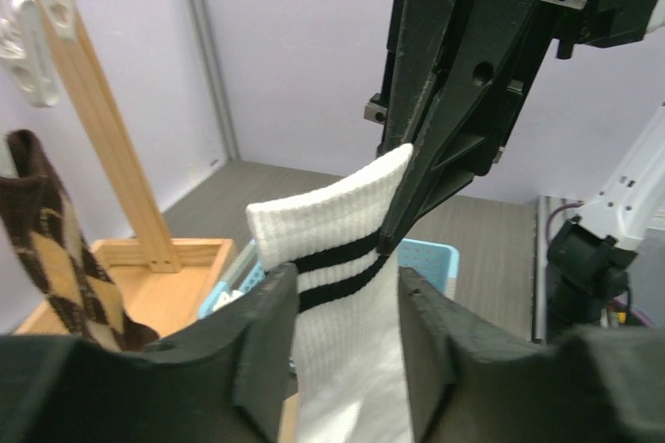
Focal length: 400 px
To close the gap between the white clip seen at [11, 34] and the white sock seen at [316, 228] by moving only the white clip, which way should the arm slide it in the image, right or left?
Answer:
right
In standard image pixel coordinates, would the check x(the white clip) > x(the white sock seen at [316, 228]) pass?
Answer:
no
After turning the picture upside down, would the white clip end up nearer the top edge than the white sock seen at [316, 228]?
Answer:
no
